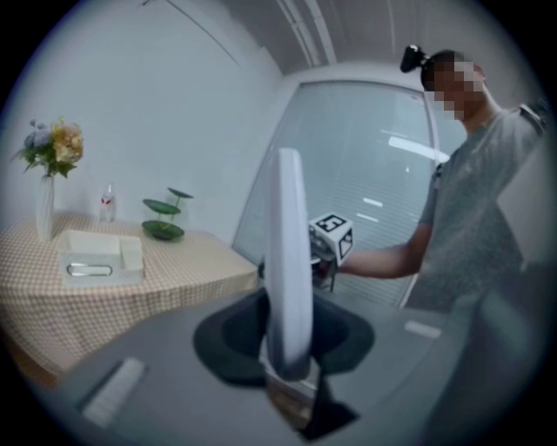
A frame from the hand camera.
Input: What's the z-distance of the pale bar near (287, 262) from the camera?
A. 0.035 m
B. 0.076 m
Output: B. 0.076 m
Input: Which object, pixel (351, 206) or pixel (235, 220), has more distance to the camera?
A. pixel (235, 220)
B. pixel (351, 206)
Output: A. pixel (235, 220)
Input: How much more depth does pixel (399, 217) have than pixel (289, 163)?
A. 0.108 m
B. 0.417 m
C. 0.212 m
D. 0.822 m
Output: B. 0.417 m
Input: How far does pixel (231, 294) lie from the point of view of this shot?
A. 0.596 m
B. 0.369 m
Output: A. 0.596 m
Input: I need to know if pixel (287, 219) is closer than 0.04 m to the camera.
A. No
B. Yes
Output: A. No
Input: Quick one: depth of pixel (339, 226)?
A. 0.740 m
B. 1.317 m
C. 0.416 m
D. 0.233 m
Output: D. 0.233 m
